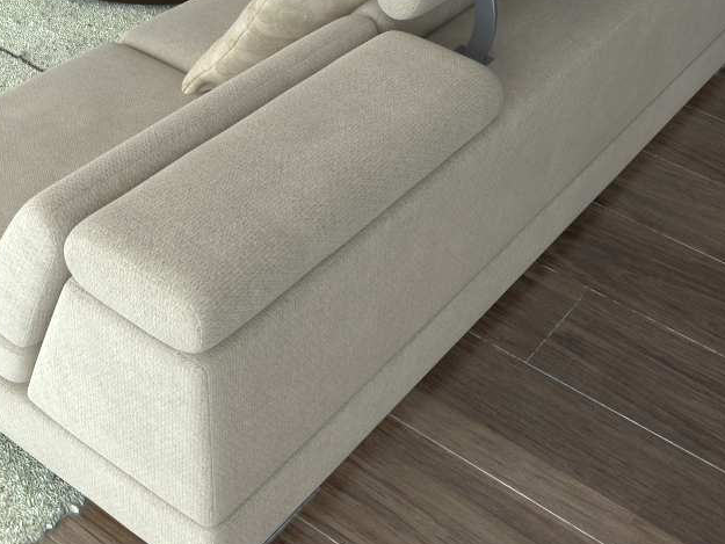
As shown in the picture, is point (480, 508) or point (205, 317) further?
point (480, 508)

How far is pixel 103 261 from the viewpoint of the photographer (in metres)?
1.34

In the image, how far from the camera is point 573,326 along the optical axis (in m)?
2.27

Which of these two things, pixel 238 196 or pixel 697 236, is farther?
pixel 697 236

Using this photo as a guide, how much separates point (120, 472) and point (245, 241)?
53 centimetres

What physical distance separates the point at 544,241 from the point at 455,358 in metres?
0.36

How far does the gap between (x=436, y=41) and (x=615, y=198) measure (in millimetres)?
858

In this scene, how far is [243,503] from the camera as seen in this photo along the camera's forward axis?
162 centimetres

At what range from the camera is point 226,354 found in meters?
1.36

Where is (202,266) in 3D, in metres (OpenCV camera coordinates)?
(-0.20, -0.01, 1.31)

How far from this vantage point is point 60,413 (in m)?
1.66

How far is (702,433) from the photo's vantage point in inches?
81.4

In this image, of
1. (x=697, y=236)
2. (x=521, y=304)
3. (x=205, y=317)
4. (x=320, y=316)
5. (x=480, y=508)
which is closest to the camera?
(x=205, y=317)

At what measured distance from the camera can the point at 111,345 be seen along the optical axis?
56.0 inches

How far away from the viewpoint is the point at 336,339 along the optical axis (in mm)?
1610

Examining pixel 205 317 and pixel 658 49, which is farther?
pixel 658 49

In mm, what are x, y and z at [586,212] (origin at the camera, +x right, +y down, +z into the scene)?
(562, -149, 2574)

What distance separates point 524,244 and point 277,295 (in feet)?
3.09

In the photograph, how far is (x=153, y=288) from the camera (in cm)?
130

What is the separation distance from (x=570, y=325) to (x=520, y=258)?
0.64 feet

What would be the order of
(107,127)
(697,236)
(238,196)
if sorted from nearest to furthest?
(238,196)
(107,127)
(697,236)

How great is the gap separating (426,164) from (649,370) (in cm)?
87

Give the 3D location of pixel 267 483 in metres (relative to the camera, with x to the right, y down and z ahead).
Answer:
(-0.15, 0.34, 1.66)
